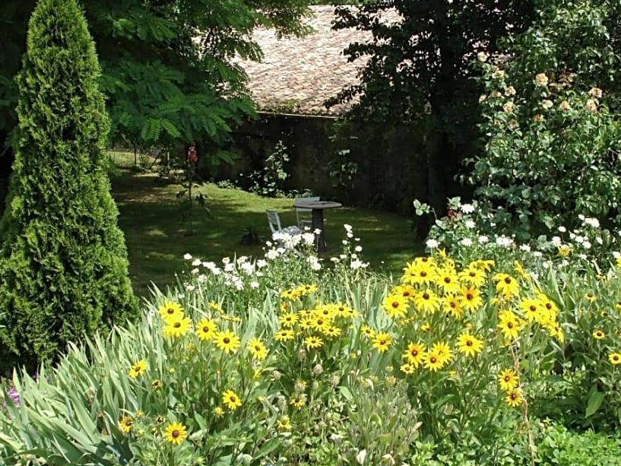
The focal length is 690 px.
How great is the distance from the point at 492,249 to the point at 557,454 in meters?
2.25

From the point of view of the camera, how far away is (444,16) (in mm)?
9187

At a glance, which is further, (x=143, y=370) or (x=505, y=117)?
(x=505, y=117)

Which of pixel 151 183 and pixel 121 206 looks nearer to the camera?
pixel 121 206

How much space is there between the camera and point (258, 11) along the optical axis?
12.3 metres

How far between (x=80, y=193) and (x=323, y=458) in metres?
2.48

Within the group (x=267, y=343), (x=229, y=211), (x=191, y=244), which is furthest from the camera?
(x=229, y=211)

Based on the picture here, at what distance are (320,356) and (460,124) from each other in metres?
6.54

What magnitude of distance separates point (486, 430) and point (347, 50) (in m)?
7.93

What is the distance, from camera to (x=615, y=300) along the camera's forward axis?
3685 mm

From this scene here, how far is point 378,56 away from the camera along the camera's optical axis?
32.6 feet

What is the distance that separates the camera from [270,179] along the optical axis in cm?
1795

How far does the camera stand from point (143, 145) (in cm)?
786

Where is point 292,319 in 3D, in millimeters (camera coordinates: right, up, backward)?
(-86, -411, -3268)

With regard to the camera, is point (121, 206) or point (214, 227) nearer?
point (214, 227)

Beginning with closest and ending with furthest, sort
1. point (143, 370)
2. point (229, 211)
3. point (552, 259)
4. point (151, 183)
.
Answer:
point (143, 370) → point (552, 259) → point (229, 211) → point (151, 183)

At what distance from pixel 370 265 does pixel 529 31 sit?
3.78m

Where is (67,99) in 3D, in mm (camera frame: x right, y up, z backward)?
(-1613, 883, -4582)

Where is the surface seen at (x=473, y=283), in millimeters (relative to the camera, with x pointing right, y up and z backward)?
(782, -244, -3277)

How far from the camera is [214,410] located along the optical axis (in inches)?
115

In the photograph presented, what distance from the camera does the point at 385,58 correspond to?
956 centimetres

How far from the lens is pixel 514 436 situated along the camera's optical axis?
11.1ft

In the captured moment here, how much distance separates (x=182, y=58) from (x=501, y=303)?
21.4 ft
